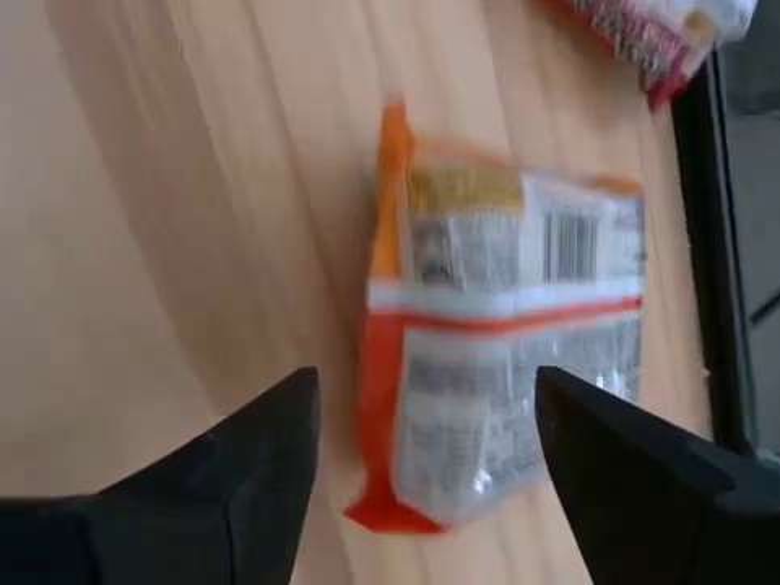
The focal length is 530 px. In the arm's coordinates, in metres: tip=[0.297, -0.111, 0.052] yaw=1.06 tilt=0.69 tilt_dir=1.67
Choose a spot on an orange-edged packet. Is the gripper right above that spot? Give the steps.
Orange-edged packet: at (511, 325)
Where the gripper would land: (302, 356)
Error right in the image ~ 0.036 m
Error up in the image ~ 0.011 m
Image right, in the arm's axes = (cos(yaw), sin(yaw)) = (cos(1.06), sin(1.06)) = (0.489, 0.872)
Image up, in the arm's axes = (-sin(yaw), cos(yaw)) = (-0.872, 0.489)
Move = error right * image right + error up * image up = 0.036 * (0.489, 0.872) + 0.011 * (-0.872, 0.489) = (0.008, 0.037) m
Goal = tip + move = (0.297, -0.111) + (0.008, 0.037) = (0.305, -0.074) m
Length of the move = sqrt(0.008**2 + 0.037**2) = 0.038 m
Lined up (within 0.02 m)? 0.038 >= 0.02, so no
